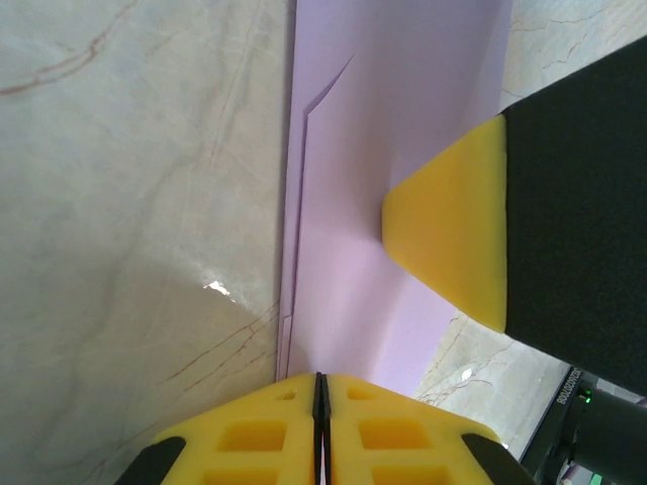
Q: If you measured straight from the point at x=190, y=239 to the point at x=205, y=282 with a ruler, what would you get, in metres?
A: 0.008 m.
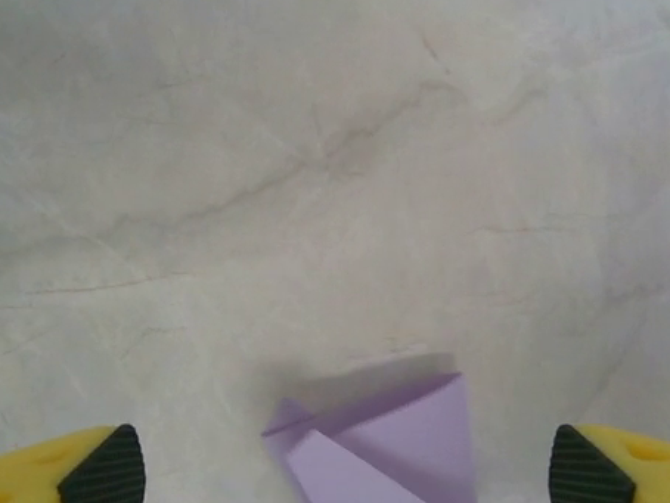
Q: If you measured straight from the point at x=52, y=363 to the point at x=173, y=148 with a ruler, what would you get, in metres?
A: 0.067 m.
